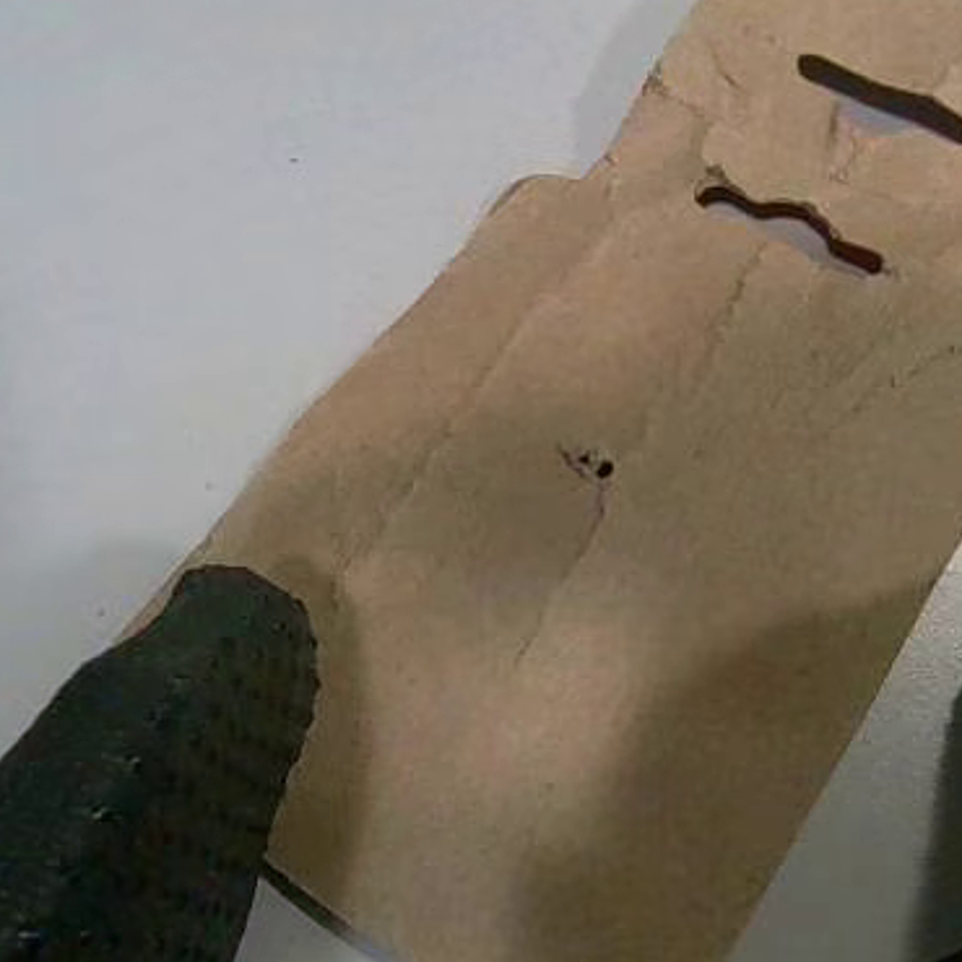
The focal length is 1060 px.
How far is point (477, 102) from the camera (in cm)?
13.5
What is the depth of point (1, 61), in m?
0.14
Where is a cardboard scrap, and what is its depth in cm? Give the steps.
Position in the image: (617, 526)
Endpoints: (457, 257), (957, 540)
Apparent size = sqrt((957 - 457)^2 + (540 - 257)^2) = 575 px
Physical size: about 6.3 cm
Distance = focal length * physical size / apparent size = 1060 * 6.3 / 575 = 11.6 cm
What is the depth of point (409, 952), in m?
0.10
